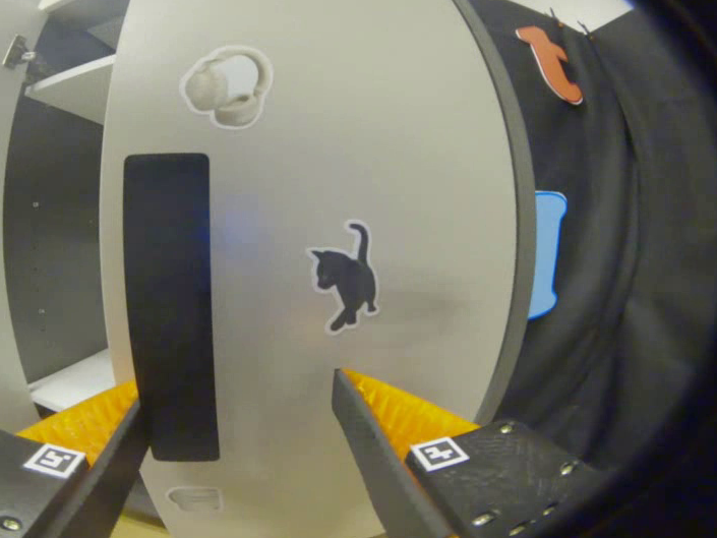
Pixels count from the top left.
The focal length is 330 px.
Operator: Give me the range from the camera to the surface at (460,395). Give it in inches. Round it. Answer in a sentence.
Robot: The depth of the surface at (460,395) is 8 in.
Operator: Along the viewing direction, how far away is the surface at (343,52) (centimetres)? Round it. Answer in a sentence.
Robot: From where the picture was taken, the surface at (343,52) is about 15 cm away.
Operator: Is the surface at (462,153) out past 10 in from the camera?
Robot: no
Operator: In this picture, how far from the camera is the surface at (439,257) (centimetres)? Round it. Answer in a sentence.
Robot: The camera sees the surface at (439,257) at a depth of 18 cm.
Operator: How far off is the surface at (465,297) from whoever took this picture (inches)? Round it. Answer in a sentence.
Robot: The surface at (465,297) sits 8 in from the camera.
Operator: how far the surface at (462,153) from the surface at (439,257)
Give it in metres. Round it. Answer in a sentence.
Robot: The estimated distance from the surface at (439,257) to the surface at (462,153) is 0.07 m.
